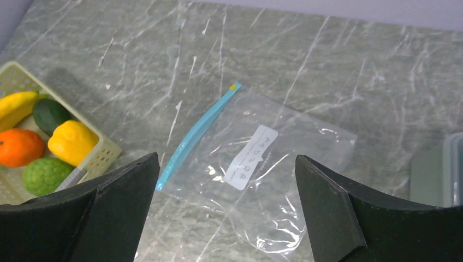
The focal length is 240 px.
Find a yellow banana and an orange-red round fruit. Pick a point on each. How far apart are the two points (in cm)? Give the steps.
Yellow banana: at (16, 103), depth ≈ 47.0 cm
Orange-red round fruit: at (21, 143), depth ≈ 43.7 cm
Gap in the image plane ≈ 8.8 cm
Depth gap = 47.0 − 43.7 = 3.3 cm
Straight-line distance = √(gap in the image plane² + depth gap²) = √(8.8² + 3.3²) = 9.4 cm
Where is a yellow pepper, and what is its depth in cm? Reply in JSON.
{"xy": [72, 141], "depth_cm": 42.2}
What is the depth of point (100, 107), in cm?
51.6
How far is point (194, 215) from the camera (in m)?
0.426
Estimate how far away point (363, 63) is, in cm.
49.3
